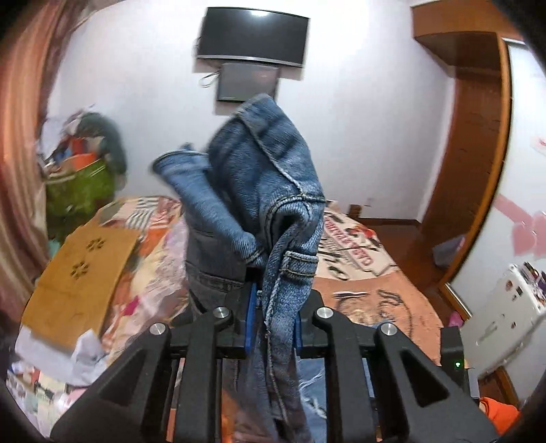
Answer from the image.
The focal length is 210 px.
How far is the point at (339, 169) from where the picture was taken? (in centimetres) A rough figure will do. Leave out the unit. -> 167
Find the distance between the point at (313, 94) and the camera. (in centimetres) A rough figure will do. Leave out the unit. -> 132
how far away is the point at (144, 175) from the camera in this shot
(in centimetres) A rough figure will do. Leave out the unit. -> 138
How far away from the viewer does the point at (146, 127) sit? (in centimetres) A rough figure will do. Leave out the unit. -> 122
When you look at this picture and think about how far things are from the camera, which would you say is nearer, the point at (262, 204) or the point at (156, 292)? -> point at (262, 204)
